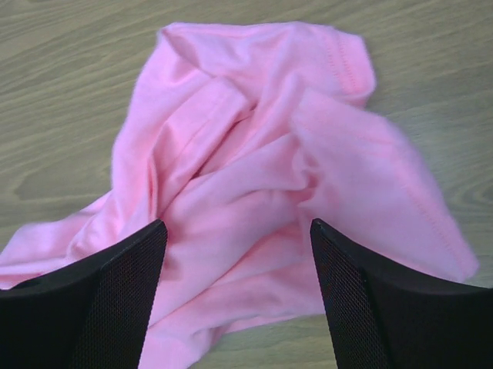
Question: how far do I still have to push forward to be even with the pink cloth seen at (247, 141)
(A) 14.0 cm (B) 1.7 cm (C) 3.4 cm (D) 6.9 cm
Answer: D

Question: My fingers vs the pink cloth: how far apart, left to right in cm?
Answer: Right by 0.6 cm.

